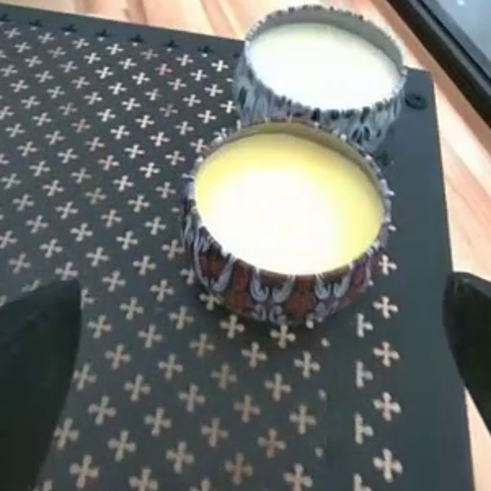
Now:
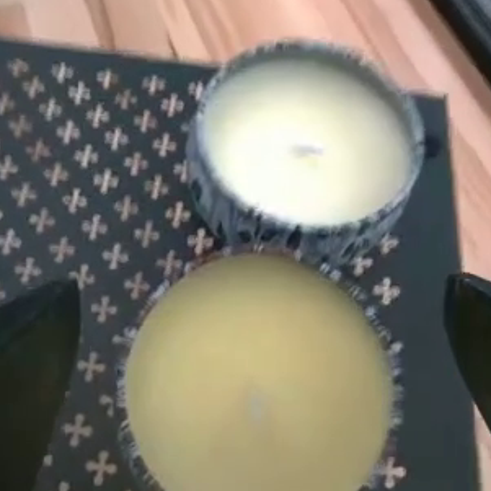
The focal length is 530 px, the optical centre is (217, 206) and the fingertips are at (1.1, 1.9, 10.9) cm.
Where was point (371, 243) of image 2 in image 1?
[370, 137]
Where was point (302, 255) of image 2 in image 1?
[320, 124]
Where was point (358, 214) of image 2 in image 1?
[361, 106]
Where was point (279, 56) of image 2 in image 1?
[304, 17]
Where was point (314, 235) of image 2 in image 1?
[328, 116]
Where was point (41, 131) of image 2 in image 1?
[97, 86]
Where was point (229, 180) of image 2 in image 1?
[262, 84]
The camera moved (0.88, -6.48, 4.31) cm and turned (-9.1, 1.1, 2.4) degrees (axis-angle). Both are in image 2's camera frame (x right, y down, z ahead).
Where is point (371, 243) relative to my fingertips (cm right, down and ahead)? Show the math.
In image 1: (370, 137)
Lens distortion: small
Corrected for the turn = (370, 137) rotated by (9.1, -1.1, -2.4) degrees = (359, 43)
Shift in y = 43 - 243 = -200 px
Pixels from centre = 43 - 206 = -163 px
Depth = (focal length * move down - pixels from centre * move ahead) / shift = (530 * (-6.48) - (-163) * 4.31) / (-200) = (-3434.4 - (-702.53)) / (-200) = -2731.87 / (-200) = 13.7 cm
Right of the camera = (x - centre x) * depth / focal length = (371 - 217) * 13.7 / 530 = 4.0 cm
Down from the camera = (y - centre y) * depth / focal length = (243 - 206) * 13.7 / 530 = 1.0 cm
From the fingertips = (right, down, depth) - fingertips = (4.0, 1.0, 13.7) - (1.1, 1.9, 10.9) = (2.9, -0.9, 2.8) cm
Between the fingers? no
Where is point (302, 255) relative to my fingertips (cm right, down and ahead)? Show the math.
In image 1: (320, 124)
Lens distortion: small
Corrected for the turn = (320, 124) rotated by (9.1, -1.1, -2.4) degrees = (308, 31)
Shift in y = 31 - 255 = -224 px
Pixels from centre = 31 - 206 = -175 px
Depth = (focal length * move down - pixels from centre * move ahead) / shift = (530 * (-6.48) - (-175) * 4.31) / (-224) = (-3434.4 - (-754.25)) / (-224) = -2680.15 / (-224) = 12.0 cm
Right of the camera = (x - centre x) * depth / focal length = (302 - 217) * 12.0 / 530 = 1.9 cm
Down from the camera = (y - centre y) * depth / focal length = (255 - 206) * 12.0 / 530 = 1.1 cm
From the fingertips = (right, down, depth) - fingertips = (1.9, 1.1, 12.0) - (1.1, 1.9, 10.9) = (0.8, -0.8, 1.1) cm
Between the fingers? maybe
